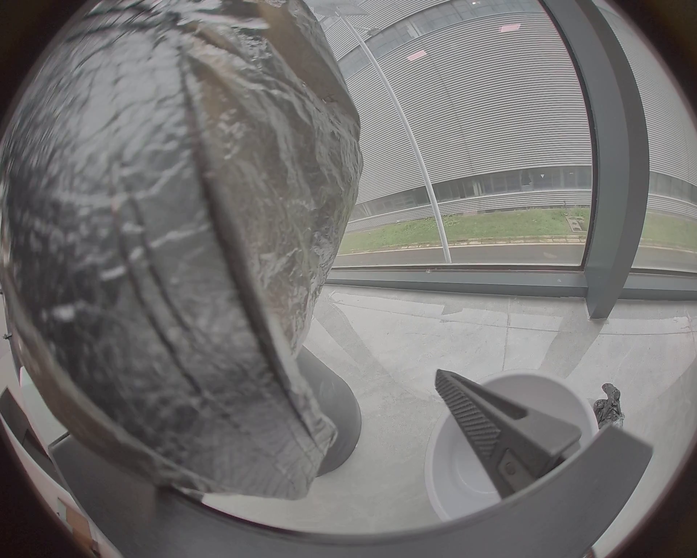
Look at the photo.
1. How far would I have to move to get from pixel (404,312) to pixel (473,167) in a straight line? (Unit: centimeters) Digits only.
54.1
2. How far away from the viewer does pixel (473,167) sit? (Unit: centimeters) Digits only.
45.3
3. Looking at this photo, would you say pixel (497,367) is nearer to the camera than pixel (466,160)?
Yes.
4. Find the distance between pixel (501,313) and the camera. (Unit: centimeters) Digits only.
47.6
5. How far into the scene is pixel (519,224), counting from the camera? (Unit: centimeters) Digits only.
43.2
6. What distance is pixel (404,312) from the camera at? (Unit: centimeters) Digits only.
68.1
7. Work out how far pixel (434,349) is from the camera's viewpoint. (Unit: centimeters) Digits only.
51.4
